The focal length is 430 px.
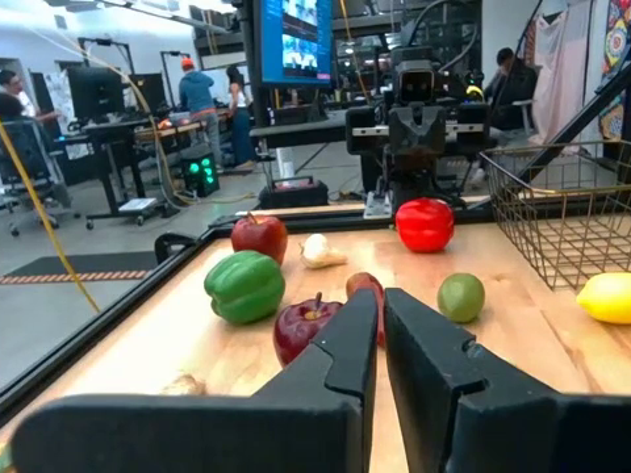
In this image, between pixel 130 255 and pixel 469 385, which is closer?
pixel 469 385

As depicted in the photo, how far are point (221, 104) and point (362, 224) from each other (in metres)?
4.825

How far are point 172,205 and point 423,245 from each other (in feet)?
13.124

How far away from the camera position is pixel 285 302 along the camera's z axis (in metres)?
0.543

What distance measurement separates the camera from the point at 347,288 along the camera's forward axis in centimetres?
51.1

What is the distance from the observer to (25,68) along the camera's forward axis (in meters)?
4.840

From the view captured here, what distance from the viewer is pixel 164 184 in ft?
14.340

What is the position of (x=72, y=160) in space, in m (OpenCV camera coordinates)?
(-2.644, -0.826, 4.803)

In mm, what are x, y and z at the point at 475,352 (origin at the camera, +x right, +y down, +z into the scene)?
(27, 19, 69)

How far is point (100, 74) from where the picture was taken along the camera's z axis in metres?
3.936

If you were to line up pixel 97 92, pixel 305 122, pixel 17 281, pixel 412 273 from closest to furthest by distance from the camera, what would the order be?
pixel 412 273, pixel 305 122, pixel 17 281, pixel 97 92

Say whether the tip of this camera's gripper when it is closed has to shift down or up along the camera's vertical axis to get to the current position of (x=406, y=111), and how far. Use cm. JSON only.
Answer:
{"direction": "up", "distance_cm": 18.0}

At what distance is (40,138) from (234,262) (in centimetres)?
490.9

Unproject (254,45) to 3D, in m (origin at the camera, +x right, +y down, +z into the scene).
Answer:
(-0.197, -0.623, 1.404)

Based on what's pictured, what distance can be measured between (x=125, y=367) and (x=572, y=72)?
5535mm

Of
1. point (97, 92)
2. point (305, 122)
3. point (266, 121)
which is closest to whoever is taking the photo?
point (266, 121)

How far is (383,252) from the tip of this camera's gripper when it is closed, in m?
0.558

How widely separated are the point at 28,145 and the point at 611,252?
17.011 ft

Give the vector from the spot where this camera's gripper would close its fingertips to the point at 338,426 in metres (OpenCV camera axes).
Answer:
(-0.015, -0.004, -0.072)

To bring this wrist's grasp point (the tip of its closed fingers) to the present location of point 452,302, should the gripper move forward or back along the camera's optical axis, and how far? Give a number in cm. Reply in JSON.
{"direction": "forward", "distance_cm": 32.4}

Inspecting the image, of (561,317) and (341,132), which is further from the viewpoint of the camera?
(341,132)

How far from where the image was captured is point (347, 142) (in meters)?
0.592

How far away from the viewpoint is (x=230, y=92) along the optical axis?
504.8 cm

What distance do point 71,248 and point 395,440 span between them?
152.92 inches

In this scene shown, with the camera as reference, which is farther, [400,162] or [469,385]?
[400,162]

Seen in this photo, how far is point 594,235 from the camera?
2.068ft

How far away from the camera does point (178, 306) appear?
0.549 metres
